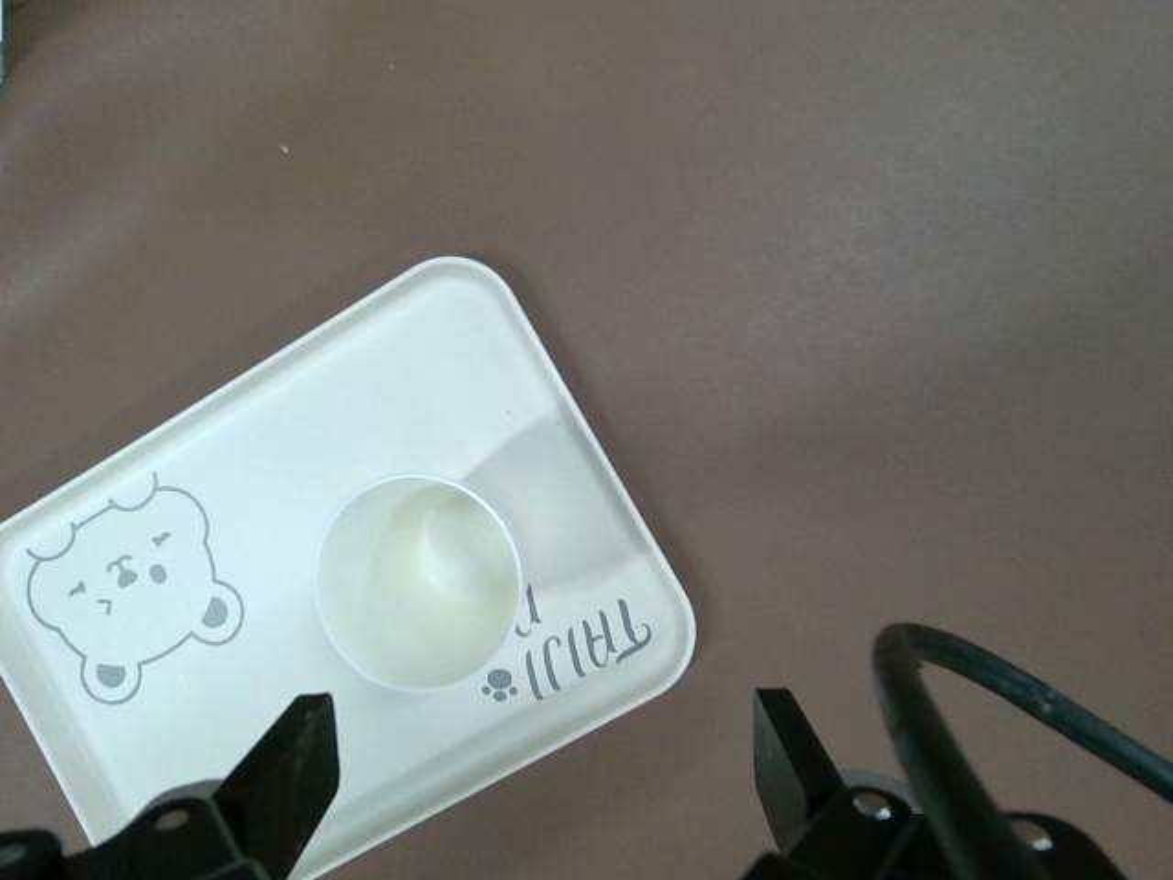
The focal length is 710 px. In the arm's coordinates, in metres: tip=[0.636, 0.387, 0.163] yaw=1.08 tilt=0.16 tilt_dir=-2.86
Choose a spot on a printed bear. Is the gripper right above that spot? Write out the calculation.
Printed bear: at (132, 587)
Spot straight below the gripper: (605, 572)
Gap right in the picture ≈ -0.235 m
Gap up in the picture ≈ -0.008 m
Picture right, in the arm's axes = (cos(yaw), sin(yaw)) = (cos(1.08), sin(1.08)) = (0.471, 0.882)
Picture up, in the arm's axes = (-sin(yaw), cos(yaw)) = (-0.882, 0.471)
Move = gap right · picture right + gap up · picture up = -0.235 · (0.471, 0.882) + (-0.008) · (-0.882, 0.471) = (-0.104, -0.211) m
New position = tip + move = (0.636, 0.387) + (-0.104, -0.211) = (0.532, 0.176) m
Length of the move = √((-0.104)² + (-0.211)²) = 0.235 m
Lined up (within 0.02 m)? 0.235 ≥ 0.02, so no
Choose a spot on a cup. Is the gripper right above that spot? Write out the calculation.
Cup: at (422, 585)
Spot straight below the gripper: (605, 572)
Gap right in the picture ≈ -0.087 m
Gap up in the picture ≈ -0.005 m
Picture right, in the arm's axes = (cos(yaw), sin(yaw)) = (cos(1.08), sin(1.08)) = (0.471, 0.882)
Picture up, in the arm's axes = (-sin(yaw), cos(yaw)) = (-0.882, 0.471)
Move = gap right · picture right + gap up · picture up = -0.087 · (0.471, 0.882) + (-0.005) · (-0.882, 0.471) = (-0.037, -0.079) m
New position = tip + move = (0.636, 0.387) + (-0.037, -0.079) = (0.599, 0.308) m
Length of the move = √((-0.037)² + (-0.079)²) = 0.087 m
Lined up (within 0.02 m)? 0.087 ≥ 0.02, so no
